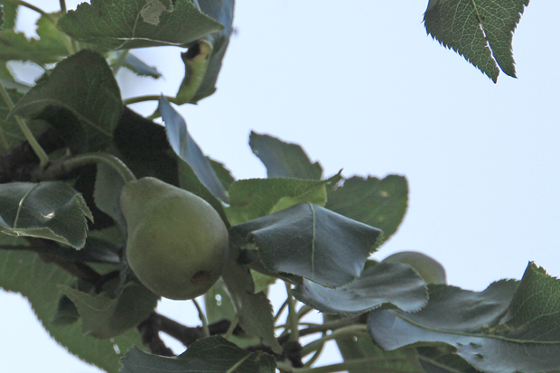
- In this picture, how far from the camera is the small unripe pear seen at x=172, y=238? Tell me briefly.
- Around 0.316 meters.
- Does the small unripe pear seen at x=172, y=238 measure less than 0.02 meters from side to side?
- Nope.
- need width of the pear stem
Answer in a sentence.
- It measures about 0.003 meters.
- What distance separates the pear stem seen at x=100, y=160 from the small unripe pear seen at x=172, y=238? Answer in a sentence.
- It comes to 0.056 meters.
